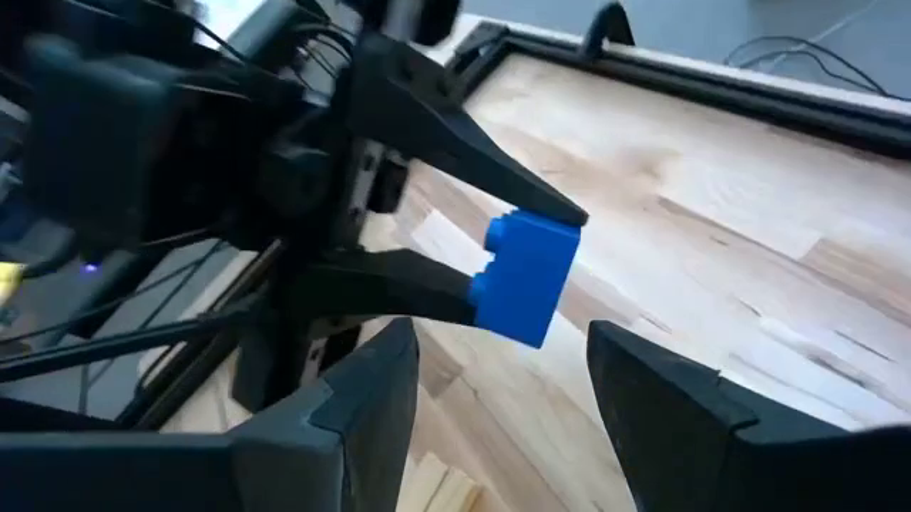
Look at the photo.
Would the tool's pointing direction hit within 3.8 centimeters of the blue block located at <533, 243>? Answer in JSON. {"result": true}
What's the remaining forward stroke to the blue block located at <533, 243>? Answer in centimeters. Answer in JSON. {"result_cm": 1.9}
